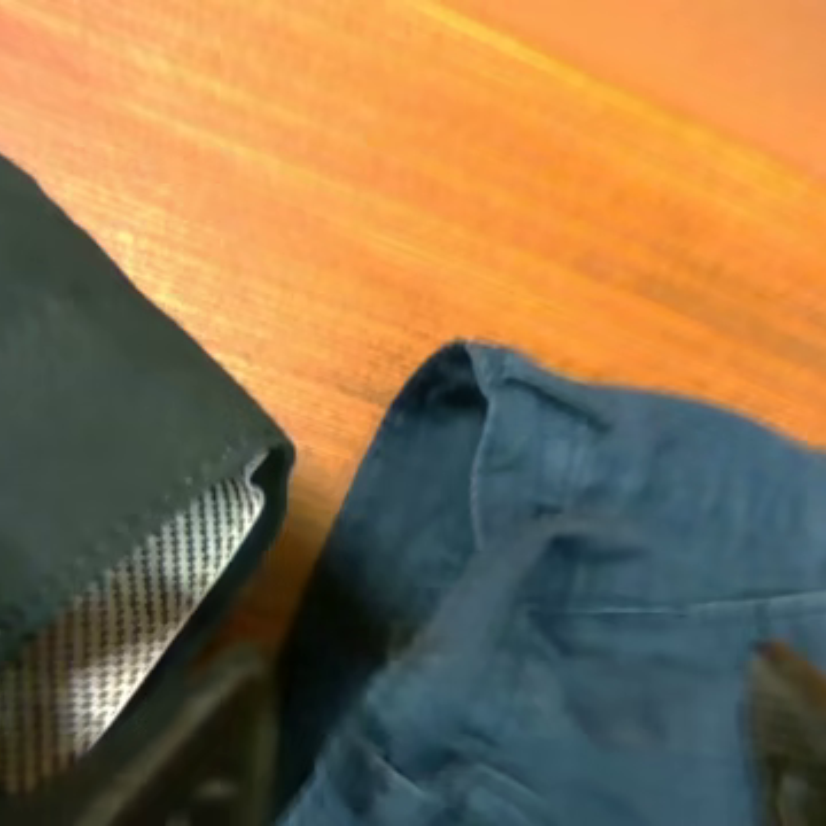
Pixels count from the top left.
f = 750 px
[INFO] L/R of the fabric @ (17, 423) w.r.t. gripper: left
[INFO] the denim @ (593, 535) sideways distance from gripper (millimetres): right by 24
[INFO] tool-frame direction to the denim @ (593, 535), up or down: down
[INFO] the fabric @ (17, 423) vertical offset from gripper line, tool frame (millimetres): up by 31
